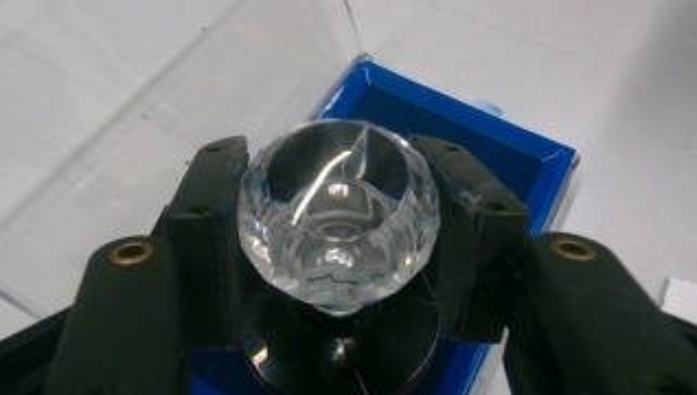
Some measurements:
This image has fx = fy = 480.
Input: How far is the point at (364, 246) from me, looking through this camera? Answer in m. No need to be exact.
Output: Approx. 0.09m
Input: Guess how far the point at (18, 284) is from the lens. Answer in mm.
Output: Approx. 146mm
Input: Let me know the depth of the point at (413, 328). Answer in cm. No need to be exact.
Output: Approx. 11cm
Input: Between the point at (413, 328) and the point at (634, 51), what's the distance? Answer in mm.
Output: Approx. 181mm
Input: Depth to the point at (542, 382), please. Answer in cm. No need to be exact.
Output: Approx. 7cm
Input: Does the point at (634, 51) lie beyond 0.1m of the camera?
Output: Yes
